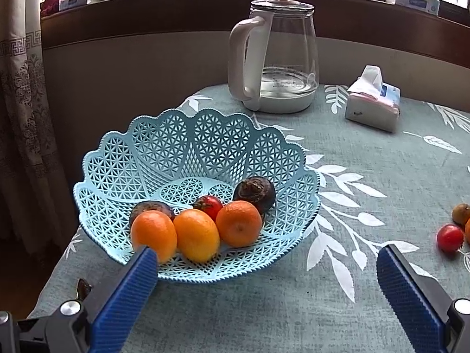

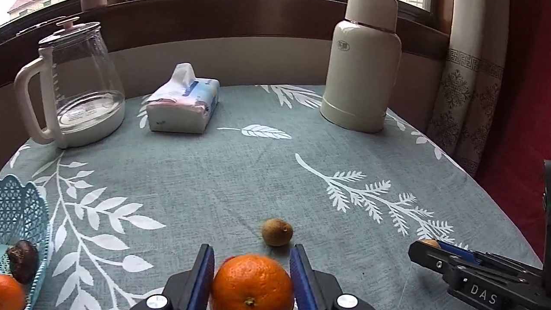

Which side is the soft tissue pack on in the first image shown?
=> right
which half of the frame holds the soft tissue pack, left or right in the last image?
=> left
